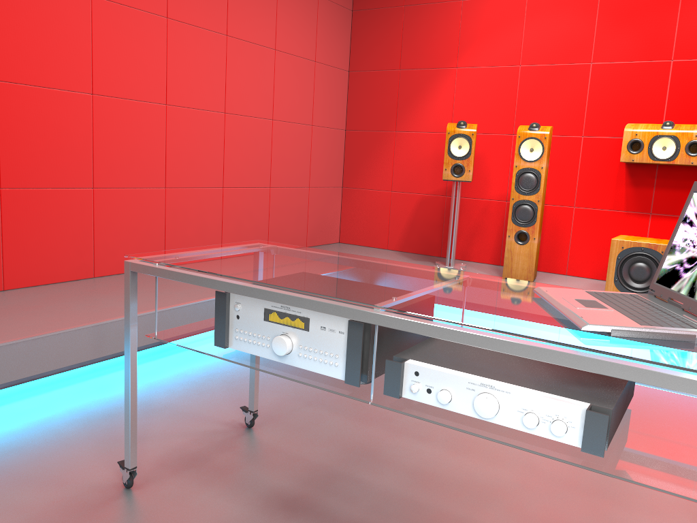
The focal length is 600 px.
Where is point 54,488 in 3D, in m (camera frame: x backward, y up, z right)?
(-1.73, -0.65, -0.84)

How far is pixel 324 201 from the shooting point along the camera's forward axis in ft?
17.0

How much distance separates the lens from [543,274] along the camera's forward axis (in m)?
4.43

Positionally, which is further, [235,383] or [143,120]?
[143,120]

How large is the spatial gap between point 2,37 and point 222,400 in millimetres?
1979

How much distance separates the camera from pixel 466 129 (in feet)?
13.7

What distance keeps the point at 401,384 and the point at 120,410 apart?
4.75 feet

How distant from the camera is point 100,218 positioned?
3.37m

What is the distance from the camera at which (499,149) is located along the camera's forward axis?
4599mm

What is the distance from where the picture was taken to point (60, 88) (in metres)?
3.08

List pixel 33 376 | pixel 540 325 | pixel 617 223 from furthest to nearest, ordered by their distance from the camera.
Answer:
pixel 617 223 > pixel 33 376 > pixel 540 325

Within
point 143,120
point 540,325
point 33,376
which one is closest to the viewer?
point 540,325

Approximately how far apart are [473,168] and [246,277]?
3262 mm

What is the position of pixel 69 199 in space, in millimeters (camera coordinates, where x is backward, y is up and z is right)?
(-3197, 330, -1476)

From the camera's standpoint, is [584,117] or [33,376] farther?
[584,117]

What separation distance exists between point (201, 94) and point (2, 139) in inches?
51.9

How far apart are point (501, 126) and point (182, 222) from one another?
2.46 metres

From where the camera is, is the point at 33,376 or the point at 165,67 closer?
the point at 33,376

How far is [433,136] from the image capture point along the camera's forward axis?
487 cm

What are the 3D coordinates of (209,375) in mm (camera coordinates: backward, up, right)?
(-2693, -509, -618)

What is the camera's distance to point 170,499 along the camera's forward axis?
67.4 inches

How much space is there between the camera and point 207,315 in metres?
3.06

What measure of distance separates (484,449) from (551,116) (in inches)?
117
